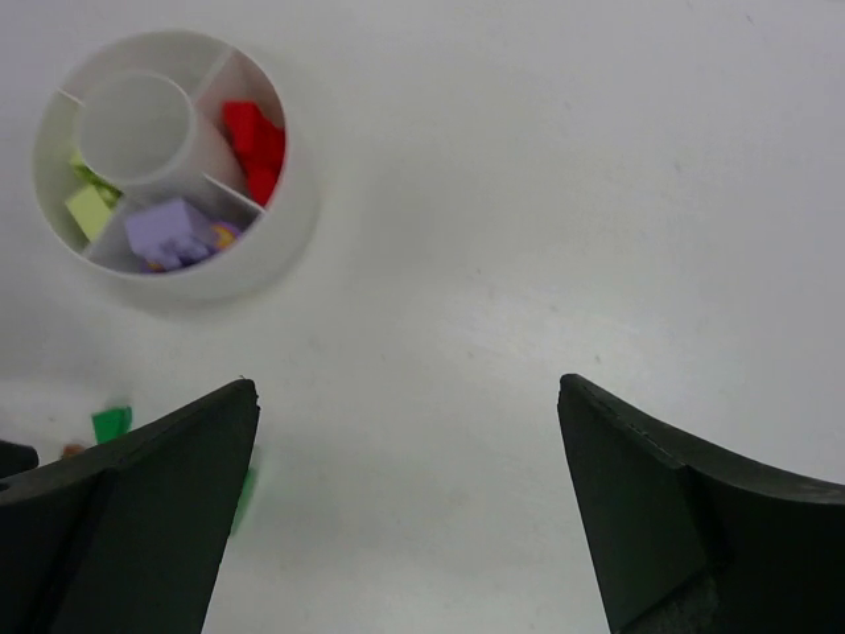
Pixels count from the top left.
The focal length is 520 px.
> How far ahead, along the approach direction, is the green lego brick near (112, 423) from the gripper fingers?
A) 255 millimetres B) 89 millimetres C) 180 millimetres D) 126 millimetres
B
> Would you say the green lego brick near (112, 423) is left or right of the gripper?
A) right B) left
B
